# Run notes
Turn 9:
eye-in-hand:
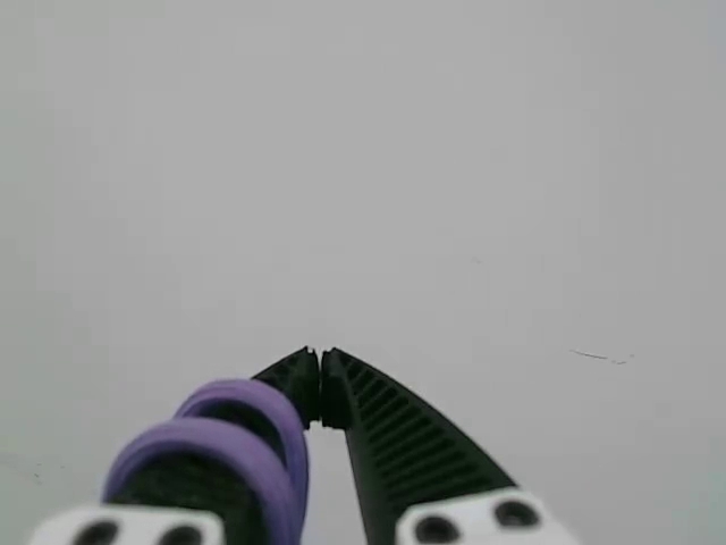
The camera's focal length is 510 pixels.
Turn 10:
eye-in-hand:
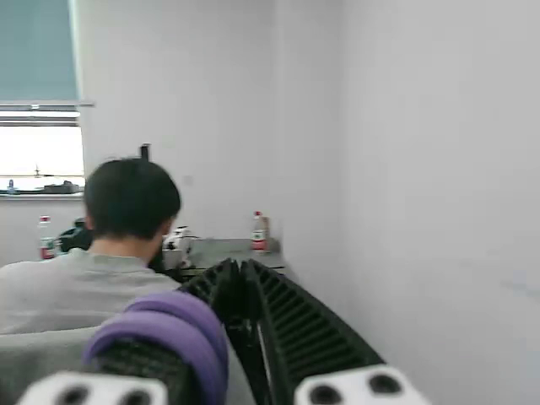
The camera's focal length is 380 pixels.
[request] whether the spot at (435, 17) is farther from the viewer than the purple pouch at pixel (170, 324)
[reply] Yep
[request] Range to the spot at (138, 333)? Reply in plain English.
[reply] Its depth is about 9 centimetres.
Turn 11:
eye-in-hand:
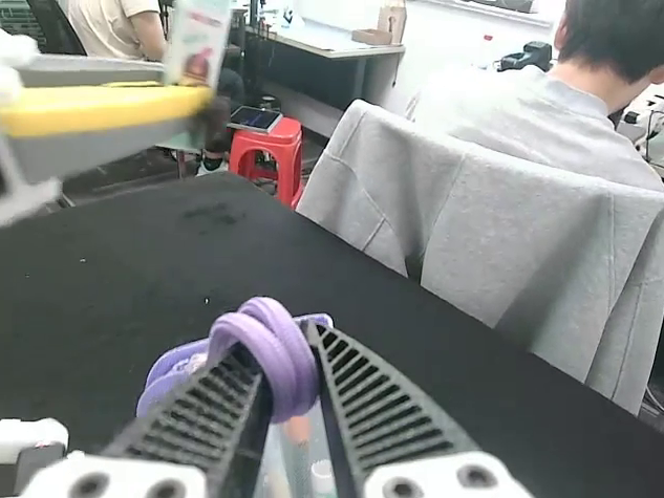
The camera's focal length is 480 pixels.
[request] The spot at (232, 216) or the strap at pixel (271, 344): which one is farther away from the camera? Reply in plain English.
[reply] That's the spot at (232, 216).
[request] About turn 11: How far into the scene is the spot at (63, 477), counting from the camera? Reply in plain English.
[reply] About 7 centimetres.
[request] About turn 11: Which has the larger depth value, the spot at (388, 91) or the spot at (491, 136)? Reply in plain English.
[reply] The spot at (388, 91) is more distant.
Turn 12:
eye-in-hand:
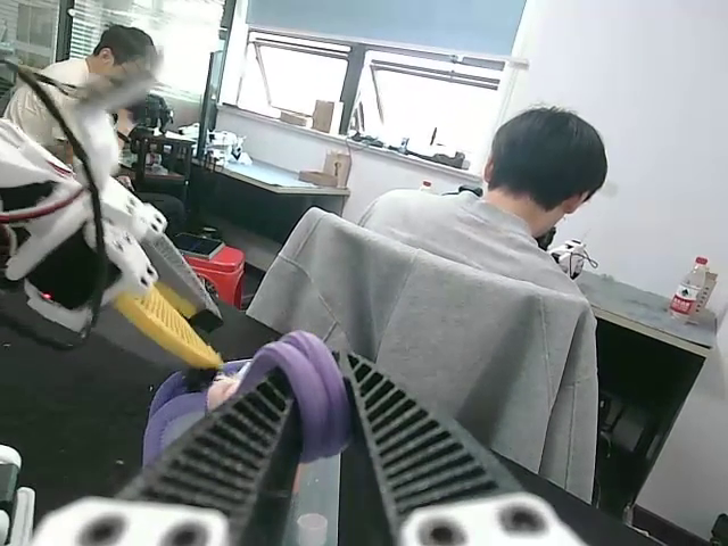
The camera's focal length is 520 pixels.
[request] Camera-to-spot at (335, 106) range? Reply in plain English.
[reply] 260 centimetres or so.
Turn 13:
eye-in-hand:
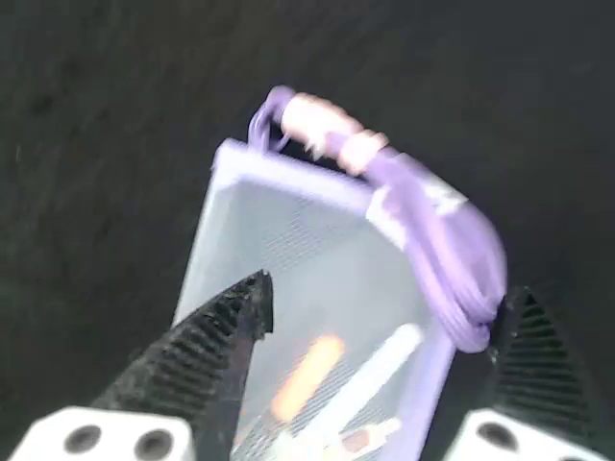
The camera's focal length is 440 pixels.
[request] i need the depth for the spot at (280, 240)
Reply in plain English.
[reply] Approximately 21 centimetres.
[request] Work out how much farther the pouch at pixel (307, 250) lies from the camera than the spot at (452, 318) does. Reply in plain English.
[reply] The pouch at pixel (307, 250) is farther by 8 centimetres.
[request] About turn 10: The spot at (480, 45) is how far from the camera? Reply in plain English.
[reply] I'd estimate 79 centimetres.
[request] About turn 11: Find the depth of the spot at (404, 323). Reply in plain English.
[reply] 61 centimetres from the camera.
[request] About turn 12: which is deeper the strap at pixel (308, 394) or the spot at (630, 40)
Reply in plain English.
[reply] That's the spot at (630, 40).
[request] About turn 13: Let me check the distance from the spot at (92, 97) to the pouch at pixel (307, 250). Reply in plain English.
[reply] About 12 centimetres, straight-line.
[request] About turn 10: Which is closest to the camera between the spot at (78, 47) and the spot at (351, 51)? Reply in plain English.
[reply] The spot at (351, 51) is closer to the camera.
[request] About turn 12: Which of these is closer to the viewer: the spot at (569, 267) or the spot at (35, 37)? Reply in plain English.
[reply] The spot at (569, 267) is the nearer one.
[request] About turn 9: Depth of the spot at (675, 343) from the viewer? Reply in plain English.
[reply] Looks like 36 centimetres.
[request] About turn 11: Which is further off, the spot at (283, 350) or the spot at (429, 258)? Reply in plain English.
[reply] I think the spot at (429, 258).
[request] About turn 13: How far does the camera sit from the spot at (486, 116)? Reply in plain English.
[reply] Looks like 21 centimetres.
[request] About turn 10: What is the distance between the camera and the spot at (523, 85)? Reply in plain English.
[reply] About 67 centimetres.
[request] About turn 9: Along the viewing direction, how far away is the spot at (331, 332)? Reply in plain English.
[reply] Depth: 38 centimetres.
